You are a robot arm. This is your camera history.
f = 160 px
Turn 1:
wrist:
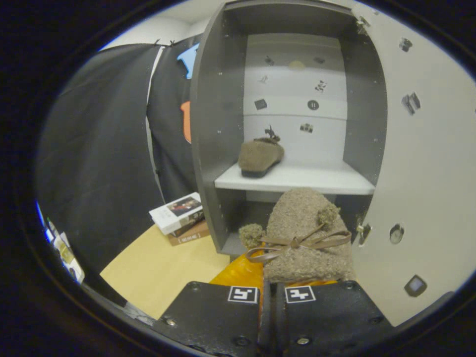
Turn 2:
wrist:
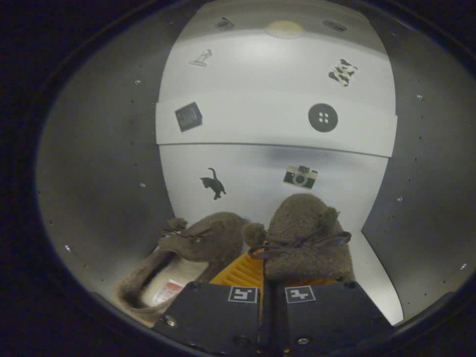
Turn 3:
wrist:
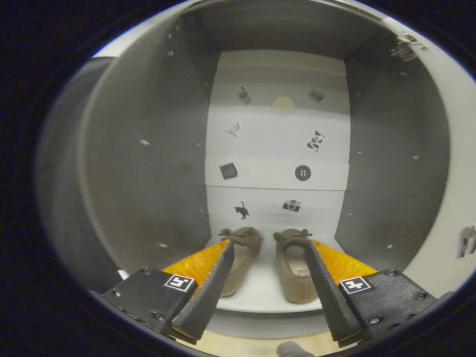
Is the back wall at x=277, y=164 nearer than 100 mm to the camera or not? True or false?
false
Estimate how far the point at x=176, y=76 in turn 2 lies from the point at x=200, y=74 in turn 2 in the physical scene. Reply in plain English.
The distance separating the point at x=200, y=74 in turn 2 and the point at x=176, y=76 in turn 2 is roughly 40 mm.
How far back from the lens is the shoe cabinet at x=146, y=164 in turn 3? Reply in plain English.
The distance between the camera and the shoe cabinet at x=146, y=164 in turn 3 comes out to 186 mm.
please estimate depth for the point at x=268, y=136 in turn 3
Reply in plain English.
The distance from the camera to the point at x=268, y=136 in turn 3 is 330 mm.
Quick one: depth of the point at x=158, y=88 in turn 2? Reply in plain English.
The distance between the lens and the point at x=158, y=88 in turn 2 is 172 mm.
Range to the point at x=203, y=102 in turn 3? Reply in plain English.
The camera is separated from the point at x=203, y=102 in turn 3 by 317 mm.
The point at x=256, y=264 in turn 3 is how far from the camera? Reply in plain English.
Measured from the camera, the point at x=256, y=264 in turn 3 is 277 mm away.
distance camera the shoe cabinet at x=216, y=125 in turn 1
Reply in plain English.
The distance between the camera and the shoe cabinet at x=216, y=125 in turn 1 comes out to 340 mm.
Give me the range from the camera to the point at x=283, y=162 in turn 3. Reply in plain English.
The distance between the camera and the point at x=283, y=162 in turn 3 comes out to 332 mm.
